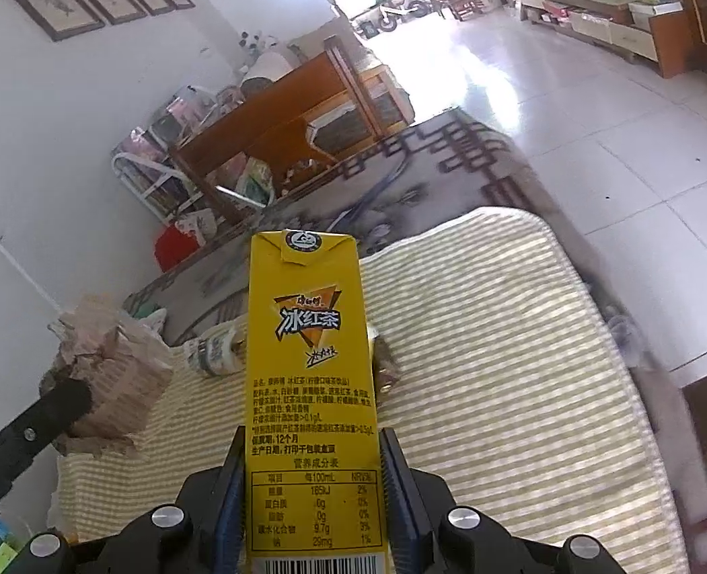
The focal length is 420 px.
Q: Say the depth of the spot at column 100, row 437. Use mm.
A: 159 mm.
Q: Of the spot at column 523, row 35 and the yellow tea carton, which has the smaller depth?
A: The yellow tea carton.
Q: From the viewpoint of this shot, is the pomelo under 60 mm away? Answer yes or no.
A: Not in this picture.
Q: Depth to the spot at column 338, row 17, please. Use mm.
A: 2901 mm.
